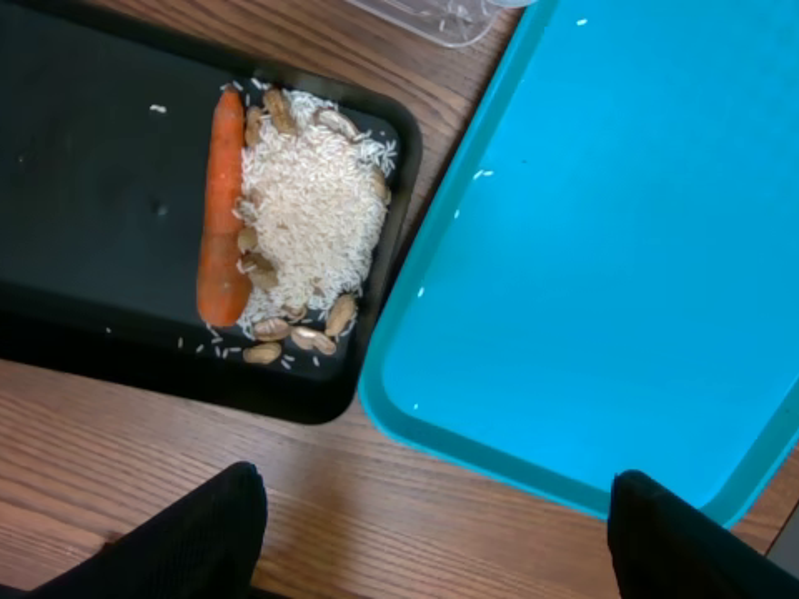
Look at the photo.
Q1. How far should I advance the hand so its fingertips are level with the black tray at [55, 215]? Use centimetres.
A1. 22.1 centimetres.

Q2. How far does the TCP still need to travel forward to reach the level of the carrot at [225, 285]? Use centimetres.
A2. 19.7 centimetres.

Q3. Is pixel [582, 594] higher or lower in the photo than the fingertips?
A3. Lower.

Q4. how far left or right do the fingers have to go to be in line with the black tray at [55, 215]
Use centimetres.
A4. Left: 21.6 centimetres.

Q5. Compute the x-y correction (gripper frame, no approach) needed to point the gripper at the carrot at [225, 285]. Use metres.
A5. Left: 0.116 metres, then down: 0.050 metres.

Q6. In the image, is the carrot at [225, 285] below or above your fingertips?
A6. Above.

